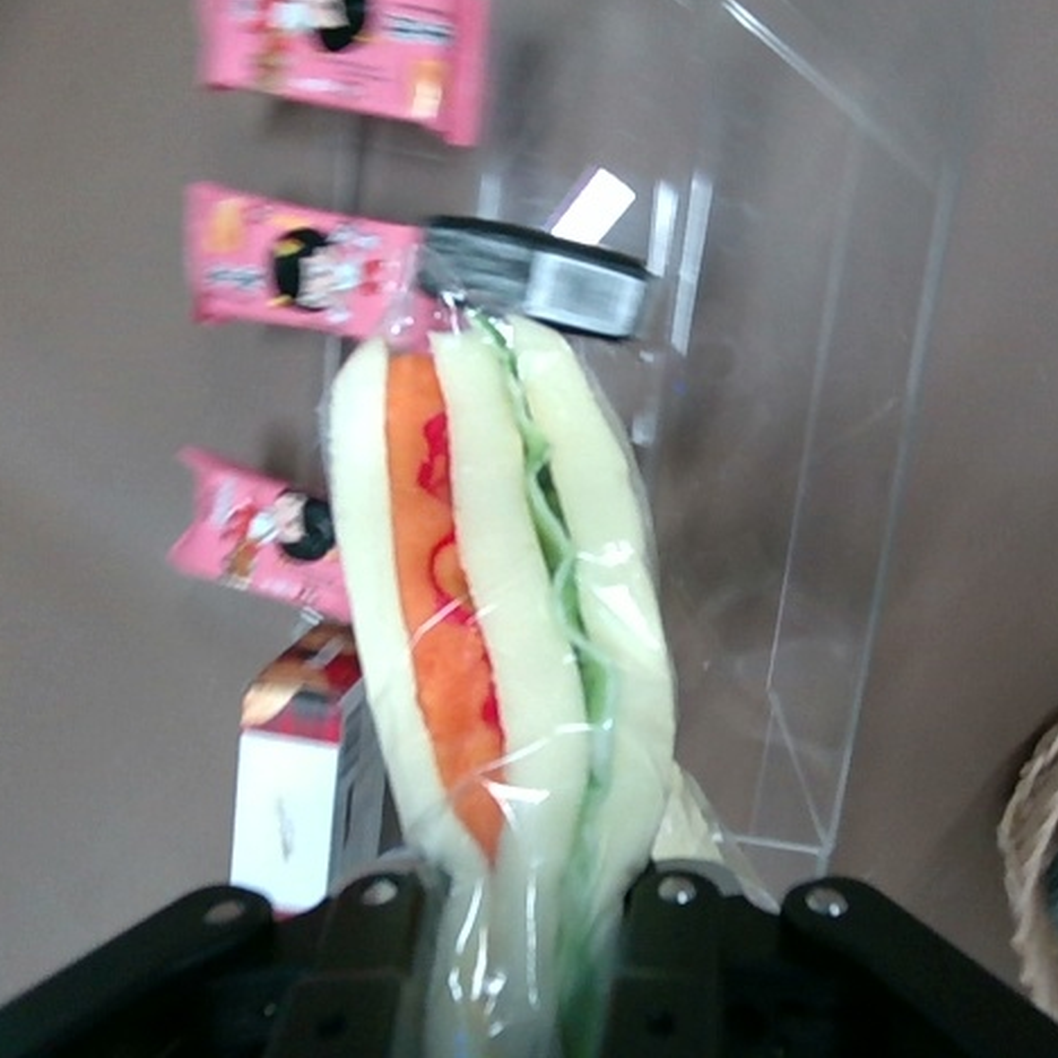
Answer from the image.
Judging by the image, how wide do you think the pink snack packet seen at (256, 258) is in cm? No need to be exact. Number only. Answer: 5
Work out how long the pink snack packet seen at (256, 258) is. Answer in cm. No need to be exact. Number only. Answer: 9
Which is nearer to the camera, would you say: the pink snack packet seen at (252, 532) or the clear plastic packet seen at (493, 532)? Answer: clear plastic packet
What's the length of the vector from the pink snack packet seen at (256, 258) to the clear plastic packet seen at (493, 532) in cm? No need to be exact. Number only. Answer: 28
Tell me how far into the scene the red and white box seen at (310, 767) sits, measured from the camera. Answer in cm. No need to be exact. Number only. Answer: 34
